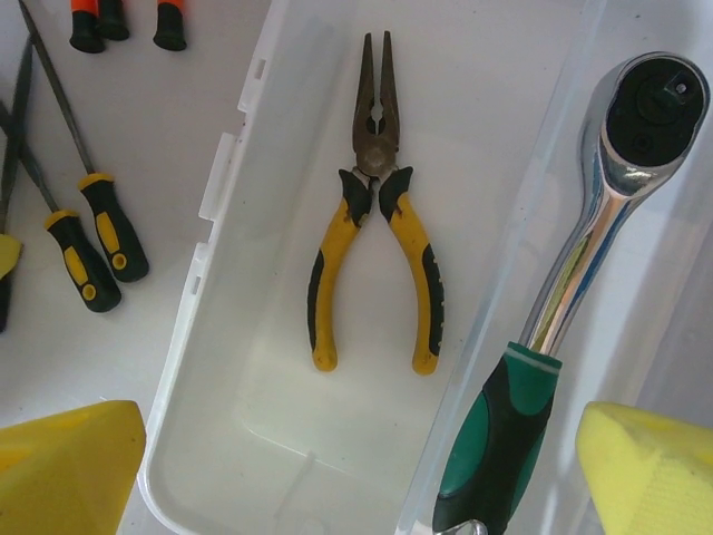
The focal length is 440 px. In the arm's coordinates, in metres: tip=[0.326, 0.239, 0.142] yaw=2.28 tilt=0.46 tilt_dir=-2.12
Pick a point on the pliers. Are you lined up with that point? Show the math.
Pliers: pixel (374, 139)
Where the gripper would land: (396, 329)
Offset right in the picture ≈ -0.010 m
Offset up in the picture ≈ 0.091 m
Picture right, in the arm's axes = (cos(yaw), sin(yaw)) = (cos(2.28), sin(2.28)) = (-0.651, 0.759)
Picture up, in the arm's axes = (-sin(yaw), cos(yaw)) = (-0.759, -0.651)
Move = offset right × picture right + offset up × picture up = -0.010 × (-0.651, 0.759) + 0.091 × (-0.759, -0.651) = (-0.063, -0.067) m
Goal = tip + move = (0.326, 0.239) + (-0.063, -0.067) = (0.263, 0.172) m
Distance to move = √((-0.063)² + (-0.067)²) = 0.092 m
Lined up (within 0.02 m)? 0.092 ≥ 0.02, so no
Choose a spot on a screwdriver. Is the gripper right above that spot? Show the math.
Screwdriver: pixel (123, 247)
Where the gripper would land: (396, 329)
Offset right in the picture ≈ -0.143 m
Offset up in the picture ≈ 0.039 m
Picture right, in the arm's axes = (cos(yaw), sin(yaw)) = (cos(2.28), sin(2.28)) = (-0.651, 0.759)
Picture up, in the arm's axes = (-sin(yaw), cos(yaw)) = (-0.759, -0.651)
Move = offset right × picture right + offset up × picture up = -0.143 × (-0.651, 0.759) + 0.039 × (-0.759, -0.651) = (0.063, -0.134) m
Goal = tip + move = (0.326, 0.239) + (0.063, -0.134) = (0.389, 0.105) m
Distance to move = √(0.063² + (-0.134)²) = 0.148 m
Lined up (within 0.02 m)? 0.148 ≥ 0.02, so no
